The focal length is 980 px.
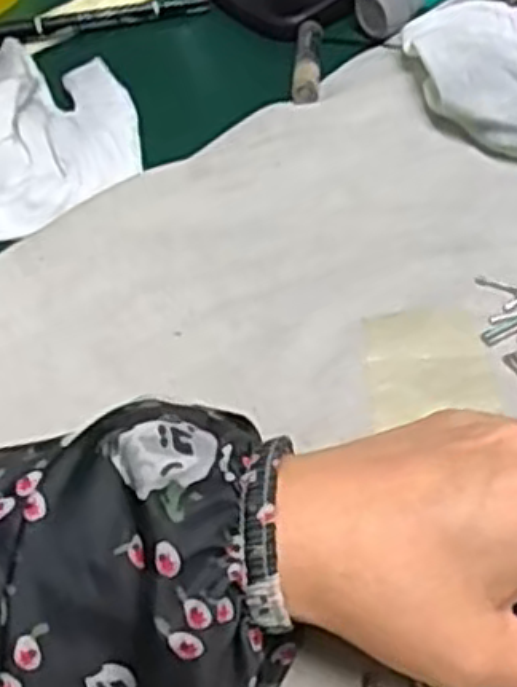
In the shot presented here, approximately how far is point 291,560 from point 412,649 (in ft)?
0.125

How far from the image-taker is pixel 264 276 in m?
0.393

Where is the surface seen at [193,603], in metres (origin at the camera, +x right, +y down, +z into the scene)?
(-0.016, 0.065, 0.246)

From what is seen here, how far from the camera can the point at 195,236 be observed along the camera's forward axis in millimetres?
412

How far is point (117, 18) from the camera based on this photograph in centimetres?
53.2

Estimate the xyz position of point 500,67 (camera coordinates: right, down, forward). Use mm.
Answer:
(110, -125, 436)

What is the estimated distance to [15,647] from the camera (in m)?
0.256

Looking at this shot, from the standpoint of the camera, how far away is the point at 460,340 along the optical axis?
36.1 centimetres

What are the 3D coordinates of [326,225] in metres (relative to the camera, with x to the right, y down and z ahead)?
(0.029, -0.049, 0.410)

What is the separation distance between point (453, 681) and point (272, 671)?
0.192 feet

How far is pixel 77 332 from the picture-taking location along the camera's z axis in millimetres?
390

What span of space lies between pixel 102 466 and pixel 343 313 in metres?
0.142

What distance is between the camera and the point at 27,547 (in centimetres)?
26.0

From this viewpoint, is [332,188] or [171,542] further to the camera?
[332,188]

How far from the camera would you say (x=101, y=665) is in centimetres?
26.1

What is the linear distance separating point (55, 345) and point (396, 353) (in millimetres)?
132

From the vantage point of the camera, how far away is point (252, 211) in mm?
418

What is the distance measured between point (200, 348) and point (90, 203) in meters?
0.090

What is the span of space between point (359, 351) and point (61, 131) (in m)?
0.199
